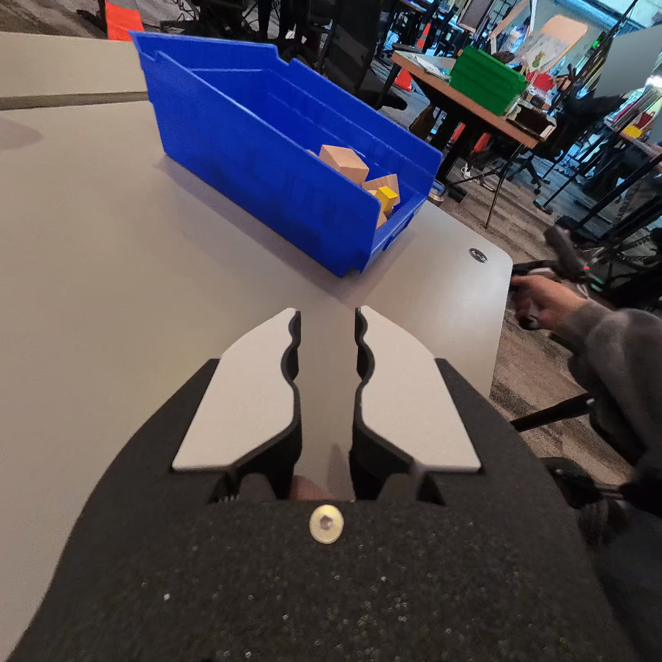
i need the depth for point (x=256, y=286)
(Unit: inches) Round it.
10
Distance from camera to point (x=477, y=210) minus distance to point (x=229, y=250): what is it (inches)? Round it.
85
Depth comparison between point (x=573, y=504) and point (x=315, y=660): which is farther?
point (x=573, y=504)
